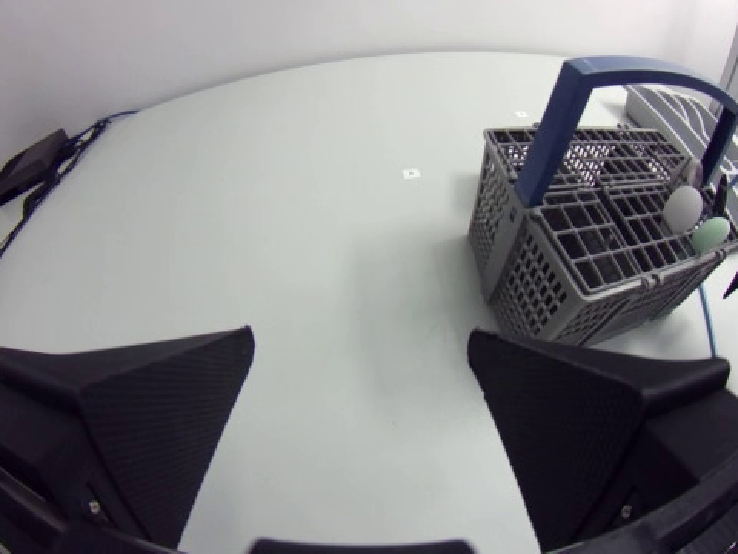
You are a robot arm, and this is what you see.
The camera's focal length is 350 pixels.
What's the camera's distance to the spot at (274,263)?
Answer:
The camera is 12.8 in from the spot at (274,263).
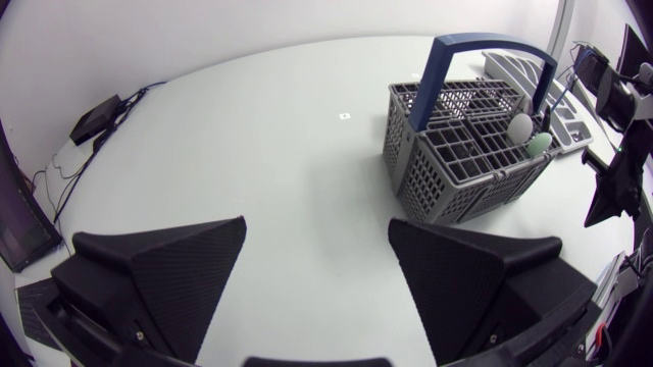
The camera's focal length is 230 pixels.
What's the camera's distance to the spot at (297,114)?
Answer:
The camera is 16.3 in from the spot at (297,114).
